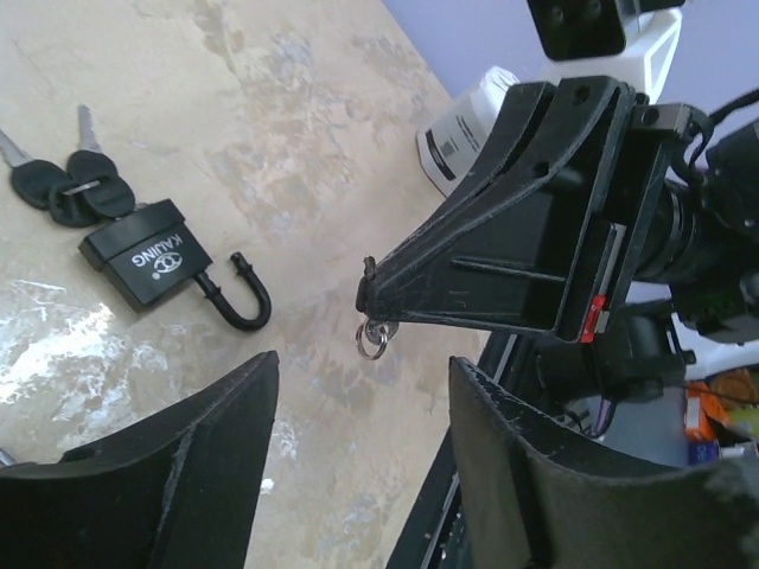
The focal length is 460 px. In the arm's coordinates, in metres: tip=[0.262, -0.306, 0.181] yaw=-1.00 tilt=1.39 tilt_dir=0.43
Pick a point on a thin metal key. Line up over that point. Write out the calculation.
Thin metal key: at (32, 177)
Where the gripper would land: (191, 441)
Offset right in the image ≈ -0.116 m
Offset up in the image ≈ 0.126 m
Image right, in the arm's axes = (cos(yaw), sin(yaw)) = (cos(-1.00), sin(-1.00)) = (0.540, -0.841)
Image up, in the arm's axes = (-sin(yaw), cos(yaw)) = (0.841, 0.540)
Move = offset right × image right + offset up × image up = -0.116 × (0.540, -0.841) + 0.126 × (0.841, 0.540) = (0.043, 0.166) m
Goal = tip + move = (0.262, -0.306) + (0.043, 0.166) = (0.305, -0.140) m
Length of the move = √(0.043² + 0.166²) = 0.171 m
Lined up before the move (within 0.02 m)? 0.171 ≥ 0.02, so no
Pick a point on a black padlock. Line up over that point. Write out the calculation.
Black padlock: at (146, 251)
Where the gripper would land: (191, 441)
Offset right in the image ≈ -0.053 m
Offset up in the image ≈ 0.093 m
Image right, in the arm's axes = (cos(yaw), sin(yaw)) = (cos(-1.00), sin(-1.00)) = (0.540, -0.841)
Image up, in the arm's axes = (-sin(yaw), cos(yaw)) = (0.841, 0.540)
Move = offset right × image right + offset up × image up = -0.053 × (0.540, -0.841) + 0.093 × (0.841, 0.540) = (0.050, 0.095) m
Goal = tip + move = (0.262, -0.306) + (0.050, 0.095) = (0.312, -0.211) m
Length of the move = √(0.050² + 0.095²) = 0.107 m
Lined up before the move (within 0.02 m)? 0.107 ≥ 0.02, so no
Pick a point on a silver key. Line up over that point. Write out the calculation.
Silver key: at (88, 142)
Where the gripper would land: (191, 441)
Offset right in the image ≈ -0.099 m
Offset up in the image ≈ 0.166 m
Image right, in the arm's axes = (cos(yaw), sin(yaw)) = (cos(-1.00), sin(-1.00)) = (0.540, -0.841)
Image up, in the arm's axes = (-sin(yaw), cos(yaw)) = (0.841, 0.540)
Move = offset right × image right + offset up × image up = -0.099 × (0.540, -0.841) + 0.166 × (0.841, 0.540) = (0.086, 0.173) m
Goal = tip + move = (0.262, -0.306) + (0.086, 0.173) = (0.348, -0.133) m
Length of the move = √(0.086² + 0.173²) = 0.193 m
Lined up before the move (within 0.02 m)? 0.193 ≥ 0.02, so no
